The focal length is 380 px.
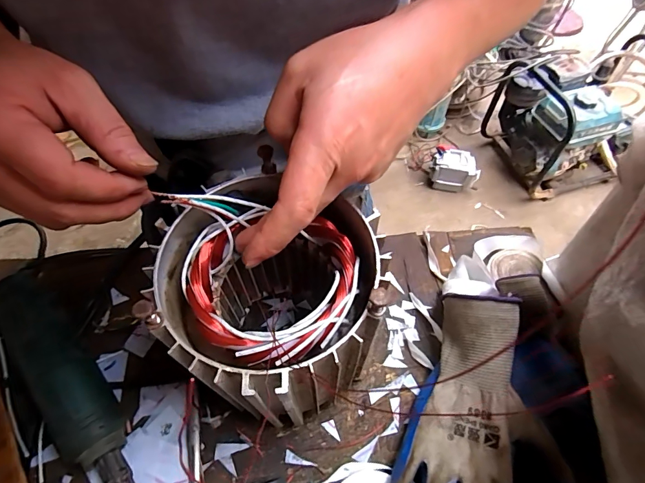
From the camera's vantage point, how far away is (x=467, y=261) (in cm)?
39.4

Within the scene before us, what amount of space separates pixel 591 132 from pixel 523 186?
32.4 centimetres

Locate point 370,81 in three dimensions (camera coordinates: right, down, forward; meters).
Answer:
(0.024, -0.080, 0.193)

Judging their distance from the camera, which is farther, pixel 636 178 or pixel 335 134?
pixel 636 178

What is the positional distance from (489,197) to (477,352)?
1.427 meters

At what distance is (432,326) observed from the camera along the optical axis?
37.6 centimetres

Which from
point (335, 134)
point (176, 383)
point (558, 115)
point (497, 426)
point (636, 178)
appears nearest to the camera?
point (335, 134)

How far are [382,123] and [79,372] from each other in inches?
12.34

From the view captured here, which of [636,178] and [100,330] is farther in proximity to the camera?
[100,330]

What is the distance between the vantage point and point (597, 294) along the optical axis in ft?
0.735

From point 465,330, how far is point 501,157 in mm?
1625

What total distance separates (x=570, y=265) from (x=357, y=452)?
246 mm

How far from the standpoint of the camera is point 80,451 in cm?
29.4

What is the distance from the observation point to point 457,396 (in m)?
0.308

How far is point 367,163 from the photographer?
0.686 ft

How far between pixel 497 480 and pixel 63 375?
34.2 cm

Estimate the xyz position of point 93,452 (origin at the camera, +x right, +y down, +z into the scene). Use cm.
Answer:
(-17.6, 16.2, 29.6)

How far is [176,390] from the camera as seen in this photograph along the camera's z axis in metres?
0.357

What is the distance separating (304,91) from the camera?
19.9 centimetres

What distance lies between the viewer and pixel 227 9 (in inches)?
9.23

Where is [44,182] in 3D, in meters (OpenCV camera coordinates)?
(-0.135, -0.029, 0.187)

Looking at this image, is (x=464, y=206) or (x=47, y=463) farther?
(x=464, y=206)

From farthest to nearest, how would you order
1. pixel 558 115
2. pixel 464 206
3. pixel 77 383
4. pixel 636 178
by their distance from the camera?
1. pixel 464 206
2. pixel 558 115
3. pixel 77 383
4. pixel 636 178
